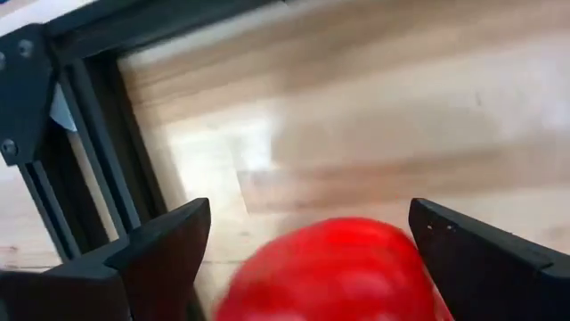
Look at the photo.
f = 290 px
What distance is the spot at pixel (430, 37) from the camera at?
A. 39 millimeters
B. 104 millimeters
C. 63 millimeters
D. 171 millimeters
B.

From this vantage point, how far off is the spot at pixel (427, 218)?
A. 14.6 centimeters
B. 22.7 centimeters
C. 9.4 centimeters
C.

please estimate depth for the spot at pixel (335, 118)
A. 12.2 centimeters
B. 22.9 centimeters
A.

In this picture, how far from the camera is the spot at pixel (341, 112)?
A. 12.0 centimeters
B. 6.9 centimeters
A.

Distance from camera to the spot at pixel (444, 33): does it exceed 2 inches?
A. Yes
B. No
A.

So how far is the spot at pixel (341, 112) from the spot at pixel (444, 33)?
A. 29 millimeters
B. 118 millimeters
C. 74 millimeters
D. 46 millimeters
D.

